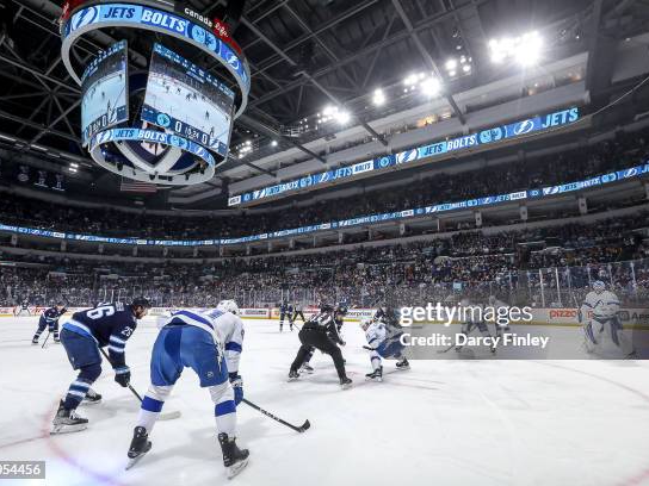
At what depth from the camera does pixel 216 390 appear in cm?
297

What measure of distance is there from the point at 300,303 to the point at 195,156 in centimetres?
1064

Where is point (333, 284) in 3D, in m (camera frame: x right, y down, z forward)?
(0.72, 3.37, 28.64)

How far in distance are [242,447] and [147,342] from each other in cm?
1007

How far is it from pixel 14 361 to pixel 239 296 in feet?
52.9

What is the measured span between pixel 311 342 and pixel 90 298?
23.5 m

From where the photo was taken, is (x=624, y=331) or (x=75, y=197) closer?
(x=624, y=331)

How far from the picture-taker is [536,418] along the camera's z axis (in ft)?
13.2

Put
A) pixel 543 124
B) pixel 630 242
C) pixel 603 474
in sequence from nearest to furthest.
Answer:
pixel 603 474 < pixel 543 124 < pixel 630 242

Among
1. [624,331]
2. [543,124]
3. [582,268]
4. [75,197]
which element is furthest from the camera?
[75,197]

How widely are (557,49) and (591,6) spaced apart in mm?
3447

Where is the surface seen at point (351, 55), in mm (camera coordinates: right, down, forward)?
(1183, -8341, 15543)

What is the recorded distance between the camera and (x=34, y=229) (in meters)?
31.5

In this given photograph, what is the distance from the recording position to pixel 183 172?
1220 cm

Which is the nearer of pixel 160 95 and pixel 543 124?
pixel 160 95

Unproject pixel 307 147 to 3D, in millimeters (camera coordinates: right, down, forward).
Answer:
(-1285, -7052, 25673)

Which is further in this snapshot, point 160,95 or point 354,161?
point 354,161

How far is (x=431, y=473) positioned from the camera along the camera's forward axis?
2.73 metres

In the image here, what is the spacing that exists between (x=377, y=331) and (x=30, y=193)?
1623 inches

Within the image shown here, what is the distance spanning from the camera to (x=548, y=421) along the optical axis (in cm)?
393

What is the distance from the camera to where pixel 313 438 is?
343 centimetres

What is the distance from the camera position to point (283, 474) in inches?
107

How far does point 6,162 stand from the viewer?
30111 millimetres
